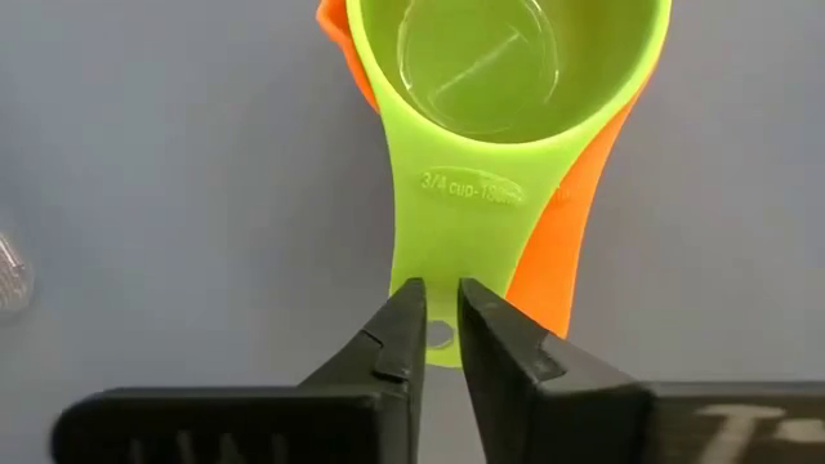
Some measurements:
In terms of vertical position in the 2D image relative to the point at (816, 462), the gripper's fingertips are further up.
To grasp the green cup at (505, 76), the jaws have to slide right.
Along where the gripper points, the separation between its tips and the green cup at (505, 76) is 3.3 cm.
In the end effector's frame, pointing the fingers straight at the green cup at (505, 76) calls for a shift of 1.7 cm right and 5.5 cm up.
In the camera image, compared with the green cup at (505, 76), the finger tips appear lower.
